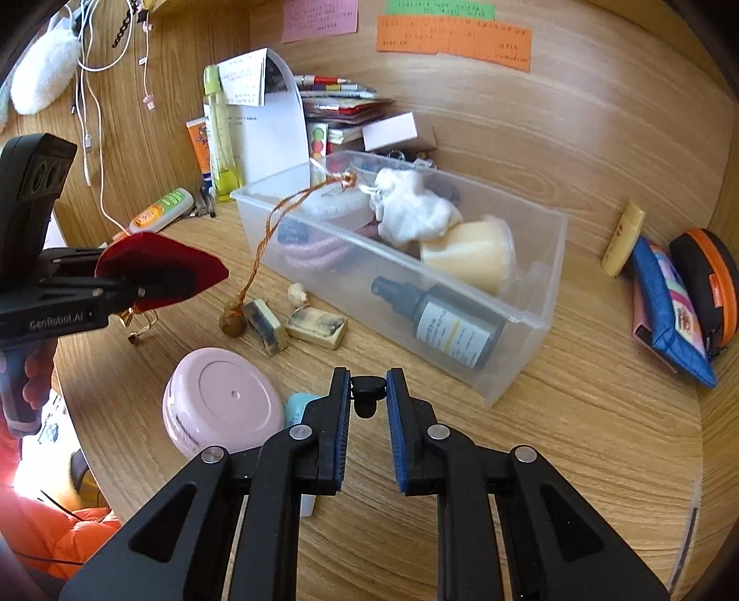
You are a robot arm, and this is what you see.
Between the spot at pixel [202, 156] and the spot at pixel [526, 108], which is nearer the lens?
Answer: spot at pixel [526, 108]
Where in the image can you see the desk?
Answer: [578, 416]
